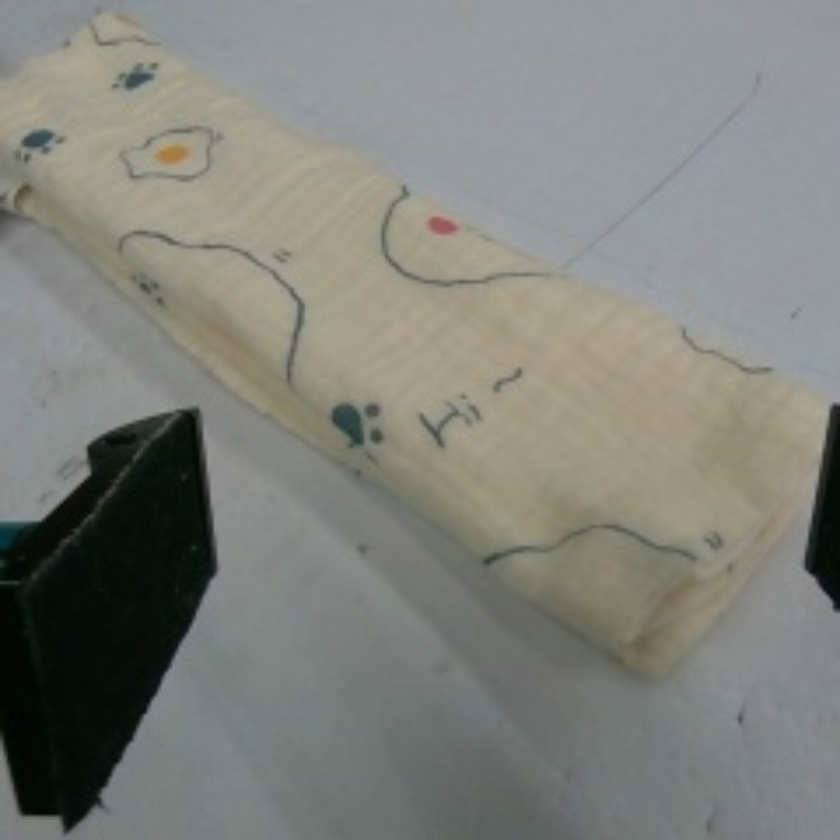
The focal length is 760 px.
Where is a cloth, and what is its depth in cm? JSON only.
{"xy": [607, 453], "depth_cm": 14.8}
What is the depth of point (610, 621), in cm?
12.7
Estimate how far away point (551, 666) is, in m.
0.146
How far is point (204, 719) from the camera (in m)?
0.151
